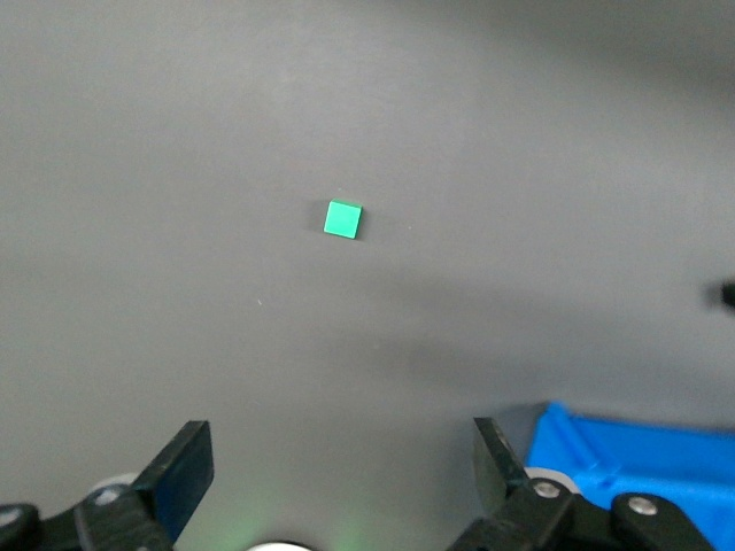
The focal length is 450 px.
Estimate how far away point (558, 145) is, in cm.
51.1
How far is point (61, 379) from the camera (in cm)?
60.7
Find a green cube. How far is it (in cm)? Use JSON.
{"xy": [342, 215], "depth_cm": 50.7}
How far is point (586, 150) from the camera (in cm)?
51.2
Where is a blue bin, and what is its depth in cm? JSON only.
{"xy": [613, 458], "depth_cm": 49.4}
